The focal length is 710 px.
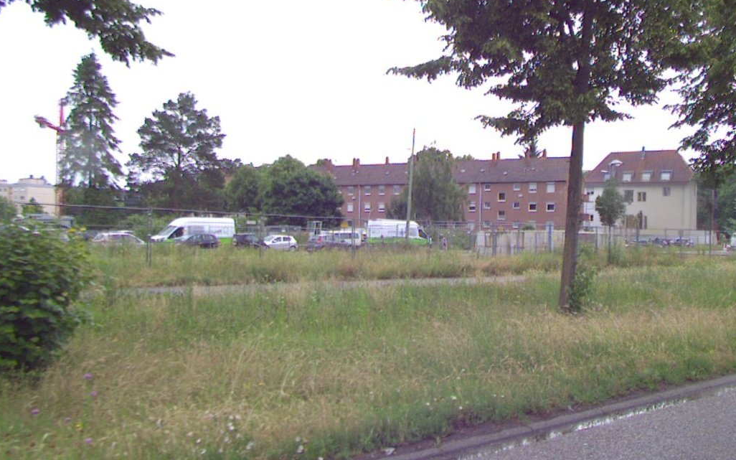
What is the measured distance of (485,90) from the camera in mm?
12550

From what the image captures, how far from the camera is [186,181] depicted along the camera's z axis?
260ft

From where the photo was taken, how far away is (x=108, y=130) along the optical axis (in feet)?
254

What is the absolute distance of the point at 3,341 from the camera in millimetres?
6892

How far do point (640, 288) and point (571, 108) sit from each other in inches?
284

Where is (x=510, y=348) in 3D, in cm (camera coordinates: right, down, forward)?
(160, 127, 787)

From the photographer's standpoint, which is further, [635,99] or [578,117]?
[635,99]

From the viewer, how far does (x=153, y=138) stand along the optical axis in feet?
261

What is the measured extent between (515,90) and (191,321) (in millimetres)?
6537

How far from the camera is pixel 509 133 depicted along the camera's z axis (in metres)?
15.5

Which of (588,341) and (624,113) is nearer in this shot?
(588,341)

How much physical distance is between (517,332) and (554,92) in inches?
219

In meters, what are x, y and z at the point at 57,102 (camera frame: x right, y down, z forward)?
(-31.89, -12.67, 74.87)

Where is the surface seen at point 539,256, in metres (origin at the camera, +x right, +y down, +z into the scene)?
(6.66, 0.98, 27.21)

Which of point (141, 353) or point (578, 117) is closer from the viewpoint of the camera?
point (141, 353)

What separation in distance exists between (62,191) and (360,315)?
227 feet

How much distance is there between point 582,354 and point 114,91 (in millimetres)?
74692

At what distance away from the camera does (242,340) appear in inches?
361

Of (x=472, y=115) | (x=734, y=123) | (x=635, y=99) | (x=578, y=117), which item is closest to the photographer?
(x=578, y=117)

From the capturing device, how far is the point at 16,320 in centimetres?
712

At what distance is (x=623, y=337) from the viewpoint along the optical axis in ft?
28.5

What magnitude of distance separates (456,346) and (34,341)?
4278 mm

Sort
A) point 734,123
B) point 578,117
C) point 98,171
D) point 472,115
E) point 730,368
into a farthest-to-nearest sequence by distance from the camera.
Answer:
point 98,171
point 734,123
point 472,115
point 578,117
point 730,368
